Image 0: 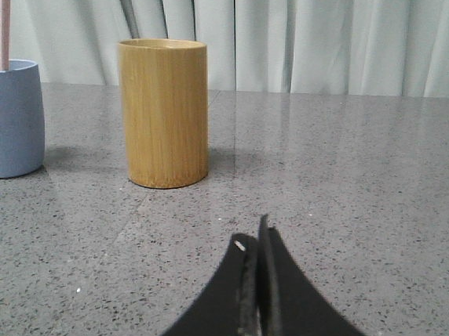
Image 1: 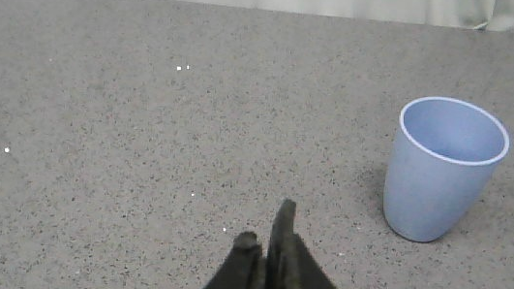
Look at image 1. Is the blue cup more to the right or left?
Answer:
right
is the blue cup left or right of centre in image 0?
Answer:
left
